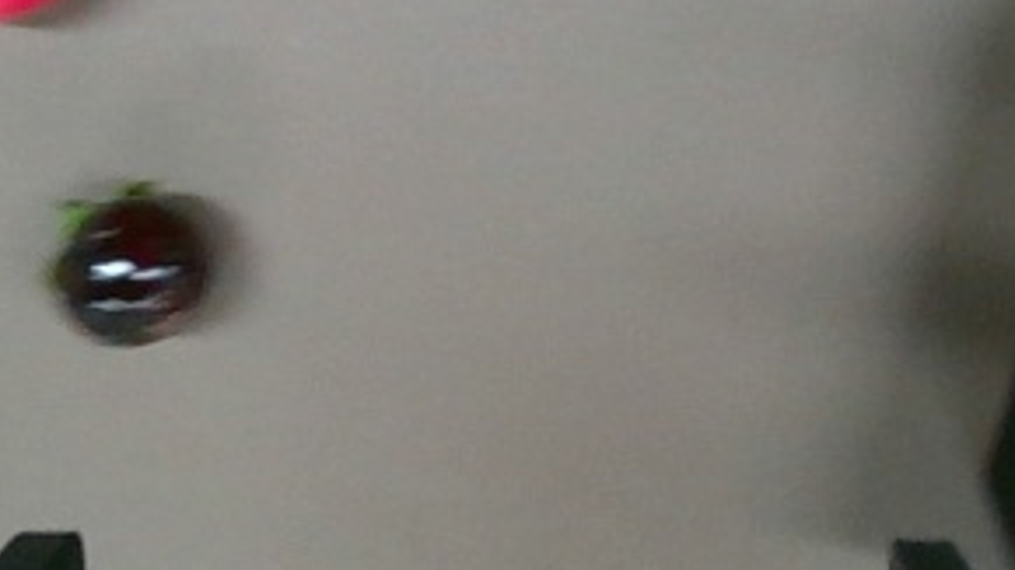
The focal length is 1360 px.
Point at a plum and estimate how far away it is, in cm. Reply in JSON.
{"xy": [131, 267], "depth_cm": 52.0}
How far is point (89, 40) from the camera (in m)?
0.553
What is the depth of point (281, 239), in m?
0.566
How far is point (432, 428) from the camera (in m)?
0.579
